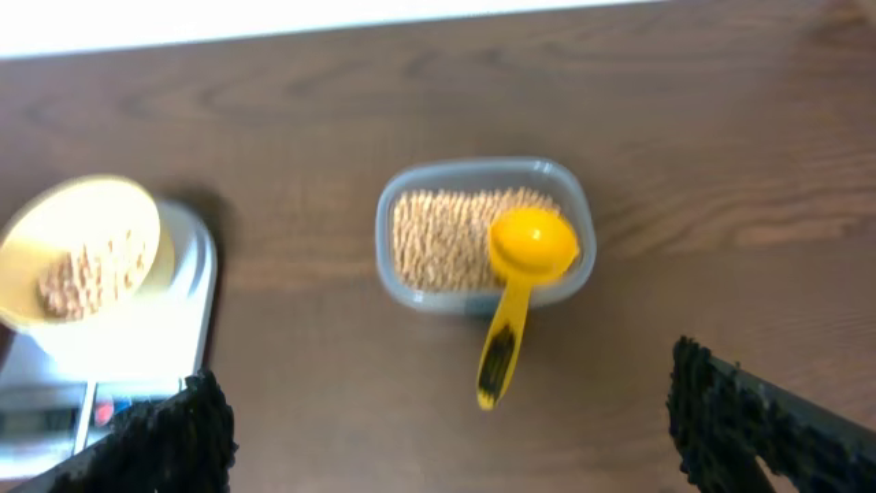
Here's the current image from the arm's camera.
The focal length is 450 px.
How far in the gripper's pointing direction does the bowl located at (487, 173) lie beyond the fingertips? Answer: Looks like 28.2 centimetres.
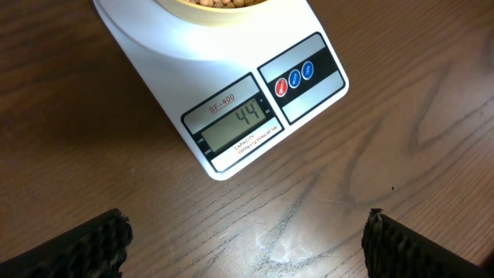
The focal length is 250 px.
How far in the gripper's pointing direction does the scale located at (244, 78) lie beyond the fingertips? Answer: Looks like 12.7 centimetres.
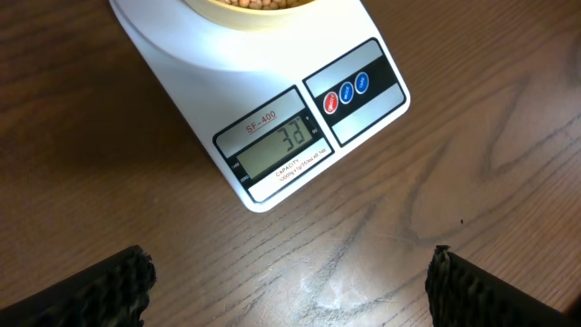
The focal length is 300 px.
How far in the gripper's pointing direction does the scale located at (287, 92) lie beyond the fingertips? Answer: Looks like 12.7 centimetres.
